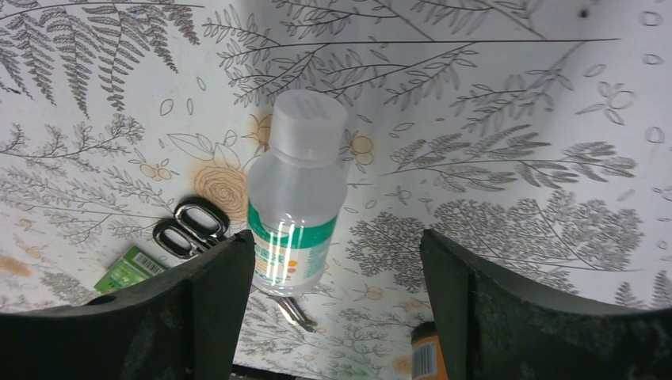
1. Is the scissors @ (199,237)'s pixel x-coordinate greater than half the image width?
no
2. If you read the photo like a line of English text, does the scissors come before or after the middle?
before
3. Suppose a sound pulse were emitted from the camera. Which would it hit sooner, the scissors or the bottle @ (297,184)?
the bottle
